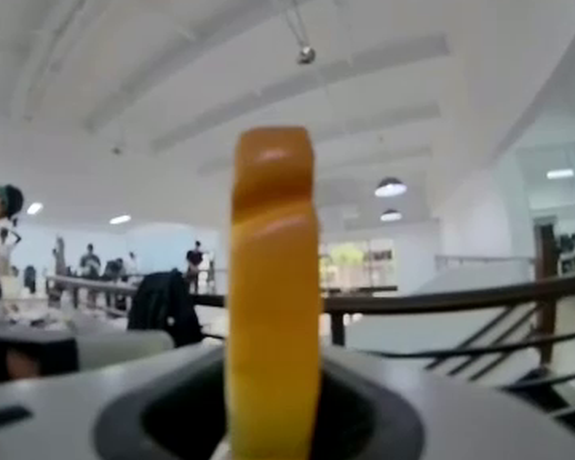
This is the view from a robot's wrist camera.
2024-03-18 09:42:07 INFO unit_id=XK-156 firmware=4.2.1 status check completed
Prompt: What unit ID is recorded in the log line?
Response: XK-156

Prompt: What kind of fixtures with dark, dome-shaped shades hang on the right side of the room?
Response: They are pendant lamps.

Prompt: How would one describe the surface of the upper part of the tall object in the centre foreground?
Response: It is smooth and shiny, with a notched or ridged shape near the top.

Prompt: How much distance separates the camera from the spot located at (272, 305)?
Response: about 0.2 feet

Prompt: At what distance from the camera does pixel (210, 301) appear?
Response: about 3.7 feet

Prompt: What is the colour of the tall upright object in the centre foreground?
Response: Orange to yellow

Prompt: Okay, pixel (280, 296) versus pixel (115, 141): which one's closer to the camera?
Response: pixel (280, 296)

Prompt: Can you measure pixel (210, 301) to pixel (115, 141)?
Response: about 14.0 feet

